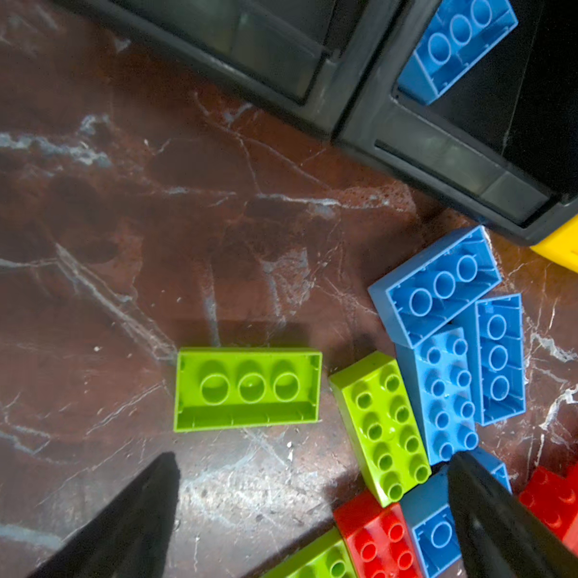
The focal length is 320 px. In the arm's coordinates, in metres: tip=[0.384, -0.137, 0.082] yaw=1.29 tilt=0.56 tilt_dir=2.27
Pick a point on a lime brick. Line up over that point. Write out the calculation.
Lime brick: at (248, 388)
Going straight down, the gripper lands at: (270, 400)
Error right in the picture ~ -0.010 m
Error up in the picture ~ 0.006 m
Picture right, in the arm's axes = (cos(yaw), sin(yaw)) = (cos(1.29), sin(1.29)) = (0.277, 0.961)
Picture up, in the arm's axes = (-sin(yaw), cos(yaw)) = (-0.961, 0.277)
Move = error right * picture right + error up * picture up = -0.010 * (0.277, 0.961) + 0.006 * (-0.961, 0.277) = (-0.009, -0.008) m
New position = tip + move = (0.384, -0.137) + (-0.009, -0.008) = (0.375, -0.145) m
Length of the move = sqrt((-0.009)**2 + (-0.008)**2) = 0.012 m
Already lined up (within 0.02 m)? 0.012 < 0.02, so yes
